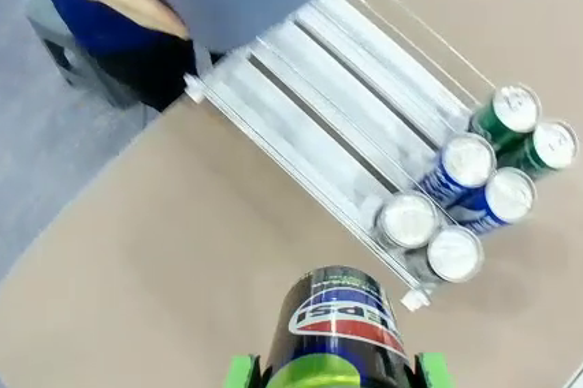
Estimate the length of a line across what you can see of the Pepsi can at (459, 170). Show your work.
True span ≈ 4.9 cm
Edge pixels: (438, 153), (479, 186)
Span in the image = √((479 − 438)² + (186 − 153)²) = 53 px
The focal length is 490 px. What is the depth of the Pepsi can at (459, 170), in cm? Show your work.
Depth = focal length × true span ÷ span in the image = 490 × 4.9 ÷ 53 = 45.3 cm
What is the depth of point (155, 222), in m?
0.55
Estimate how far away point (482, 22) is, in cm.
61.8
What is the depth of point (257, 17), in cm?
28.2
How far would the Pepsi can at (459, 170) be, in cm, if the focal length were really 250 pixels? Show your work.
Depth = focal length × true span ÷ span in the image = 250 × 4.9 ÷ 53 = 23.1 cm
